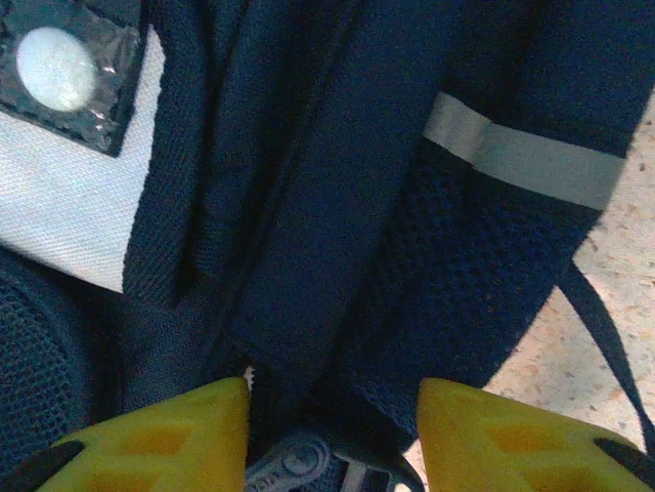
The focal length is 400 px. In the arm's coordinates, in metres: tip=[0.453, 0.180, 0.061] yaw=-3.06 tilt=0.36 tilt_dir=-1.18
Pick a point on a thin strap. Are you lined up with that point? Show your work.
Thin strap: pixel (604, 327)
Spot straight below the gripper: (337, 387)
Error right in the image ≈ 0.079 m
Error up in the image ≈ 0.007 m
Image right, in the arm's axes = (cos(yaw), sin(yaw)) = (cos(-3.06), sin(-3.06)) = (-0.997, -0.082)
Image up, in the arm's axes = (-sin(yaw), cos(yaw)) = (0.082, -0.997)
Move = error right · image right + error up · image up = 0.079 · (-0.997, -0.082) + 0.007 · (0.082, -0.997) = (-0.078, -0.013) m
New position = tip + move = (0.453, 0.180) + (-0.078, -0.013) = (0.375, 0.167) m
Distance to move = √((-0.078)² + (-0.013)²) = 0.079 m
Lined up (within 0.02 m)? 0.079 ≥ 0.02, so no
